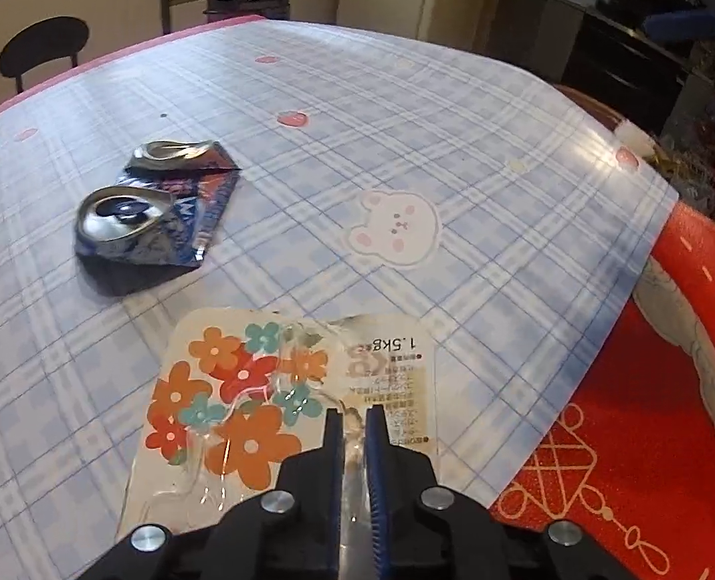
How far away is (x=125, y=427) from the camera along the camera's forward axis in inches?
5.49

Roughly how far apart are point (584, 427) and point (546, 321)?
61 mm

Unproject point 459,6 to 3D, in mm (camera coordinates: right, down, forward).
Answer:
(440, -1234, 1430)

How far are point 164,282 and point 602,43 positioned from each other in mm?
3429

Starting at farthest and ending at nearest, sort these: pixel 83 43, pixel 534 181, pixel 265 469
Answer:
pixel 83 43 > pixel 534 181 > pixel 265 469

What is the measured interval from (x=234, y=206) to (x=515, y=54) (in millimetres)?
3187

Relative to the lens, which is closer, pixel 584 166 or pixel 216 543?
pixel 216 543

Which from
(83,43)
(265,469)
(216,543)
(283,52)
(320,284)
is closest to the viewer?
(216,543)

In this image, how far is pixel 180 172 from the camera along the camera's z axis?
0.758 feet

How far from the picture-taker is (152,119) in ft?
0.972

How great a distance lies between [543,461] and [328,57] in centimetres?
44.1

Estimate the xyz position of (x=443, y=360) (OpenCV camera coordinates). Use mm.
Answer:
(38, 31, 178)

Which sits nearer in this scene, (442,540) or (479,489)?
(442,540)

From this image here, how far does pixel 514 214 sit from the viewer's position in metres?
0.257

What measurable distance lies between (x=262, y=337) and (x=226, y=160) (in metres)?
0.127

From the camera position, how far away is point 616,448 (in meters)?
0.157

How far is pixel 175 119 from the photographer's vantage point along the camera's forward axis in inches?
11.69

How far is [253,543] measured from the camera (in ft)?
0.200

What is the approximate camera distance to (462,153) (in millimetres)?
299

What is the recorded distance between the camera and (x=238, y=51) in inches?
16.53

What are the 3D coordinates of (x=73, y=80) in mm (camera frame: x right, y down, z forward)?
(-345, -267, 370)

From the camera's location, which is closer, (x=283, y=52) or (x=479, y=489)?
(x=479, y=489)

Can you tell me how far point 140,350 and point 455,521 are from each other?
0.150 m
